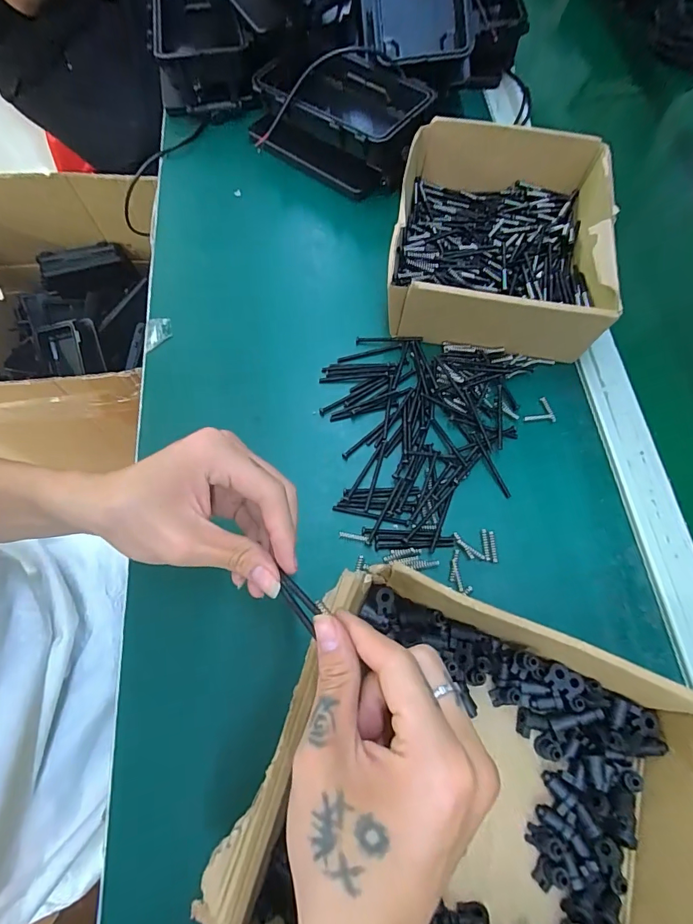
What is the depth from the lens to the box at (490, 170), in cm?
39.4
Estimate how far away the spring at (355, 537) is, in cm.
32.7
